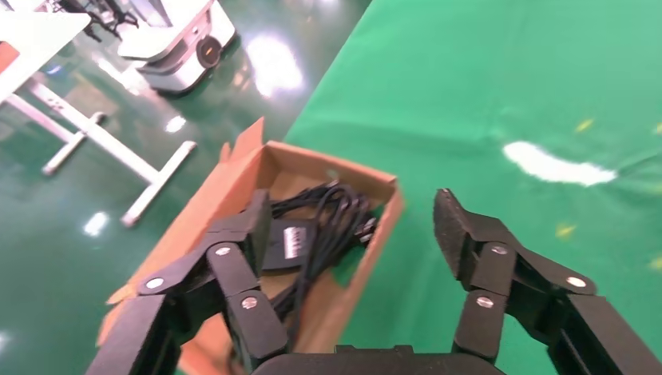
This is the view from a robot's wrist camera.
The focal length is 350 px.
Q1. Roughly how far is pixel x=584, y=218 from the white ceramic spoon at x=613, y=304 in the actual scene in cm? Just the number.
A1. white ceramic spoon not found

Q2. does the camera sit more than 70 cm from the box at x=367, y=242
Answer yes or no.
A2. no

